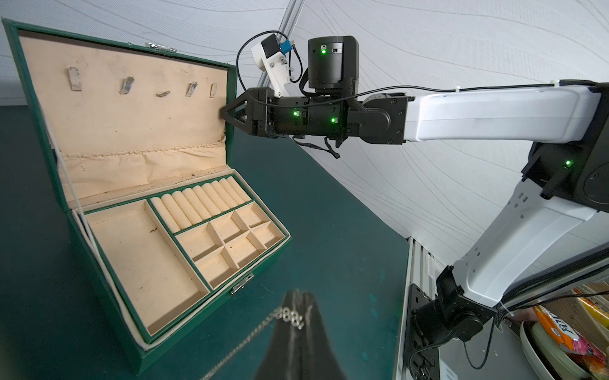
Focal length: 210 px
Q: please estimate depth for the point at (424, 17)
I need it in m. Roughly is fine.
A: Approx. 0.55 metres.
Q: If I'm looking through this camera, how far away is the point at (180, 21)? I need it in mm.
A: Approx. 470 millimetres.
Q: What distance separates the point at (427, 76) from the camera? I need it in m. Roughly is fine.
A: Approx. 0.57 metres.
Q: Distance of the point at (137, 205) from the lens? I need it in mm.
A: Approx. 270 millimetres.
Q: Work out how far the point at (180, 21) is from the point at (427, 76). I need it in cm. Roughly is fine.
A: Approx. 62 centimetres.
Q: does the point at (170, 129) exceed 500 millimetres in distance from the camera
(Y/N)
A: N.
